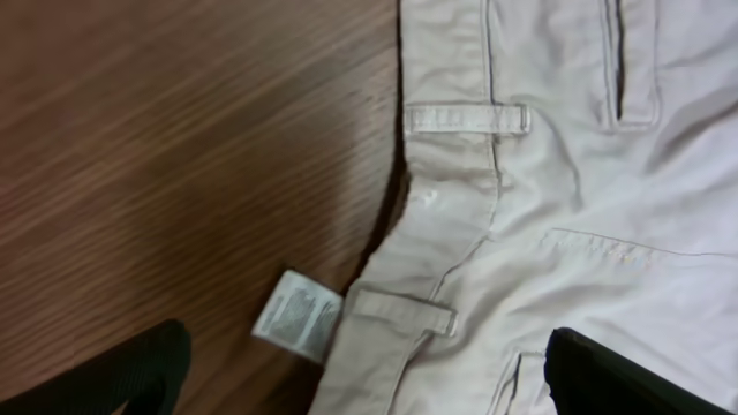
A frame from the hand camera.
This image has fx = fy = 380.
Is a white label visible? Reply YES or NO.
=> YES.
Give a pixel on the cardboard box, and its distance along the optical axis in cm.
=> Can't see any cardboard box.
